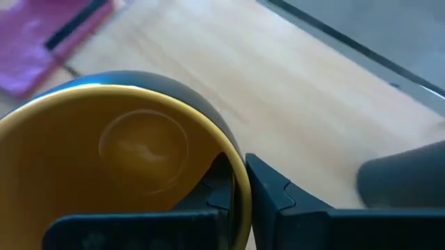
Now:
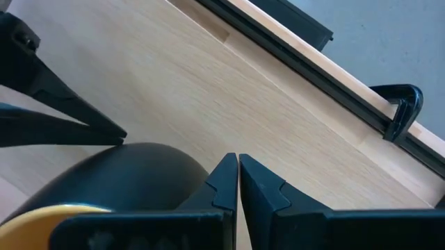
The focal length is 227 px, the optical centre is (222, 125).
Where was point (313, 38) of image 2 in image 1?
hidden
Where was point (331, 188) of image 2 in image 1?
[384, 112]
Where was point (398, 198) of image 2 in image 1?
[425, 116]
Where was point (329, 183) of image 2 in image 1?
[382, 109]
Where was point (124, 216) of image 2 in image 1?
on the gripper
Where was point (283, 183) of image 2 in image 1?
on the gripper
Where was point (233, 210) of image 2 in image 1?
on the gripper
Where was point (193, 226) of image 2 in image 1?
on the gripper
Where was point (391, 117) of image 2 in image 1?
hidden
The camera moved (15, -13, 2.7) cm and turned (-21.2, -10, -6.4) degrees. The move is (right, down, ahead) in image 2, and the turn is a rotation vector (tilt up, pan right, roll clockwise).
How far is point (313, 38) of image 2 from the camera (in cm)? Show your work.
Match in image 1: hidden, so can't triangulate
Estimated depth ≈ 65.7 cm
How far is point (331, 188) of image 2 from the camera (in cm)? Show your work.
Match in image 1: (384, 112)
Lens distortion: small
With the camera's turn undone = (384, 112) rotated by (21.2, 10, 6.4) degrees = (478, 38)
Parallax in y = 38 - 188 = -150 px
Pixels from centre = 38 - 125 = -87 px
Depth = (focal length · move down - pixels from centre · move ahead) / parallax = (227 · (-13) - (-87) · 2.7) / (-150) = (-2951 - (-234.9)) / (-150) = -2716.1 / (-150) = 18.1 cm
